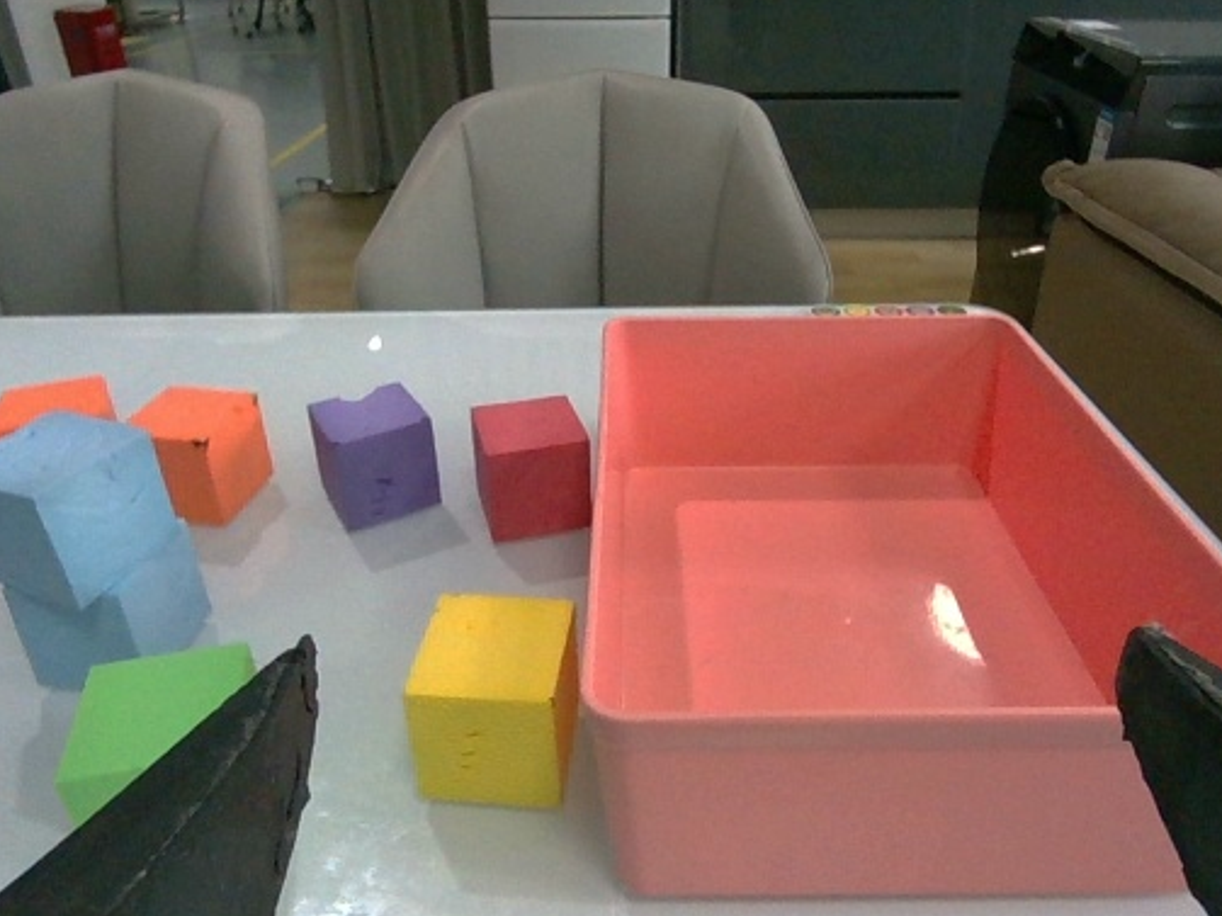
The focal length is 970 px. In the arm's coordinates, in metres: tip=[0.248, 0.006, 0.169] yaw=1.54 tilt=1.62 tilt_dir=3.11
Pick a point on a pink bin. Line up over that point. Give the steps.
Pink bin: pixel (841, 822)
Spot straight below the gripper: below the image
Error right in the image: about 0.069 m
Error up in the image: about 0.159 m
Image right, in the arm's axes = (cos(yaw), sin(yaw)) = (cos(1.54), sin(1.54)) = (0.031, 1.000)
Image up, in the arm's axes = (-sin(yaw), cos(yaw)) = (-1.000, 0.031)
Move = error right * image right + error up * image up = 0.069 * (0.031, 1.000) + 0.159 * (-1.000, 0.031) = (-0.157, 0.074) m
New position = tip + move = (0.248, 0.006) + (-0.157, 0.074) = (0.091, 0.080) m
Distance to move = sqrt((-0.157)^2 + 0.074^2) = 0.174 m
Already lined up (within 0.02 m)? 0.174 >= 0.02, so no
